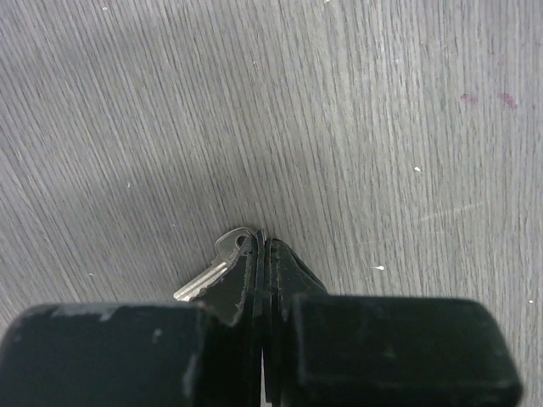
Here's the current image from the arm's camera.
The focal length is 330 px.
**Does the small silver key at (210, 272) fall at a range of less than 10 cm from the camera? True or false?**
False.

**i need the depth for point (496, 93)
Round it.**
13 cm.

**How far away from the viewer does point (512, 270) sit? Round it.**
16 cm.

**Please verify whether the lens is less than 6 cm from point (20, 110). True or false?**
False.

